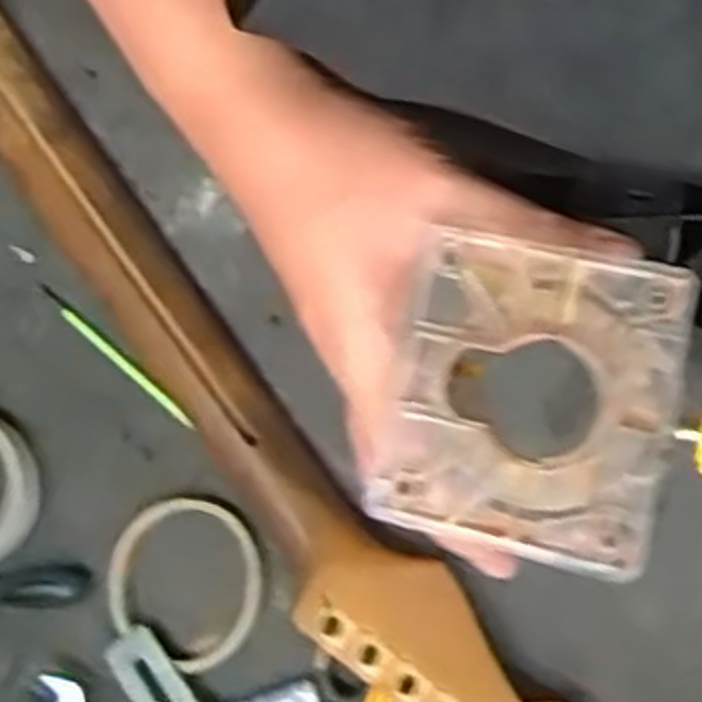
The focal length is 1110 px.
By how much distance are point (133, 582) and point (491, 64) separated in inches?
16.00

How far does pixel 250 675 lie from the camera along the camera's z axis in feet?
2.01

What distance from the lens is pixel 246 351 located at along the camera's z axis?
63.8 centimetres

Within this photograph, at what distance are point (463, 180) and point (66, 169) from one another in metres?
0.38

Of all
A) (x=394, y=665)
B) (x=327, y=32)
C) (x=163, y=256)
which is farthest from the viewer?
(x=163, y=256)

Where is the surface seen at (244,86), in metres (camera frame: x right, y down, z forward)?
(-0.034, -0.086, 0.354)

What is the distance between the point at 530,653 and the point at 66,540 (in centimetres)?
26.2

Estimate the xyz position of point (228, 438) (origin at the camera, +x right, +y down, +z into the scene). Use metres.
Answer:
(-0.066, 0.046, 0.617)

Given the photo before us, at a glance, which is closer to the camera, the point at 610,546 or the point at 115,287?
the point at 610,546

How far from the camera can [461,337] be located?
330mm

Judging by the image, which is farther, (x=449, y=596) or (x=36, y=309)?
(x=36, y=309)

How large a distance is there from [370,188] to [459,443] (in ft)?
0.27

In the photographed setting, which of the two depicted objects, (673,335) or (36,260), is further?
(36,260)

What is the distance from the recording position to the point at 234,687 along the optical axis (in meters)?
0.61

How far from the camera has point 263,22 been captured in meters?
0.30

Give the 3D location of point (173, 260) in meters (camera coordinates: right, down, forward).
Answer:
(-0.103, -0.054, 0.649)

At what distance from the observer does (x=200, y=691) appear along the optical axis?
24.15 inches

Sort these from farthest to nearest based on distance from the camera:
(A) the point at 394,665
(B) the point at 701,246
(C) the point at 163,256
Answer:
(C) the point at 163,256, (A) the point at 394,665, (B) the point at 701,246

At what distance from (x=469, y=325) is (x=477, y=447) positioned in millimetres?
36

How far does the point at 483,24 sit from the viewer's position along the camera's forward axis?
29.0cm

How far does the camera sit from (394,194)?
1.115 ft

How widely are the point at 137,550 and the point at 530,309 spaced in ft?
1.19

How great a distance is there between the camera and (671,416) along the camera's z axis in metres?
0.32
